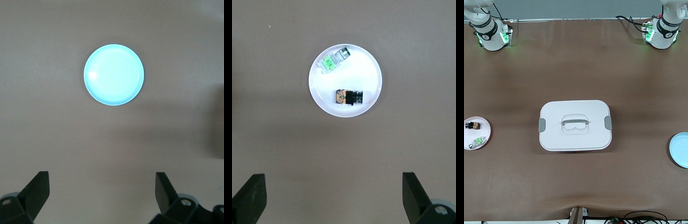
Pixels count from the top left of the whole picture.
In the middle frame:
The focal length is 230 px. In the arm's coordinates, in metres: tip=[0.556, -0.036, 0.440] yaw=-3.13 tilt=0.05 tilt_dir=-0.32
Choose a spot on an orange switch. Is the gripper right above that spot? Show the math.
Orange switch: at (349, 97)
Going straight down, the gripper lands at: (351, 100)
Gap right in the picture ≈ -0.006 m
Gap up in the picture ≈ 0.006 m
Picture right, in the arm's axes = (cos(yaw), sin(yaw)) = (cos(-3.13), sin(-3.13)) = (-1.000, -0.012)
Picture up, in the arm's axes = (-sin(yaw), cos(yaw)) = (0.012, -1.000)
Move = gap right × picture right + gap up × picture up = -0.006 × (-1.000, -0.012) + 0.006 × (0.012, -1.000) = (0.006, -0.006) m
New position = tip + move = (0.556, -0.036) + (0.006, -0.006) = (0.562, -0.042) m
Distance to move = √(0.006² + (-0.006)²) = 0.008 m
Lined up (within 0.02 m)? 0.008 < 0.02, so yes
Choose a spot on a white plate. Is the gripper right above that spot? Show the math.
White plate: at (373, 87)
Going straight down, the gripper lands at: (351, 100)
Gap right in the picture ≈ 0.055 m
Gap up in the picture ≈ 0.029 m
Picture right, in the arm's axes = (cos(yaw), sin(yaw)) = (cos(-3.13), sin(-3.13)) = (-1.000, -0.012)
Picture up, in the arm's axes = (-sin(yaw), cos(yaw)) = (0.012, -1.000)
Move = gap right × picture right + gap up × picture up = 0.055 × (-1.000, -0.012) + 0.029 × (0.012, -1.000) = (-0.055, -0.030) m
New position = tip + move = (0.556, -0.036) + (-0.055, -0.030) = (0.501, -0.066) m
Distance to move = √((-0.055)² + (-0.030)²) = 0.063 m
Lined up (within 0.02 m)? 0.063 ≥ 0.02, so no
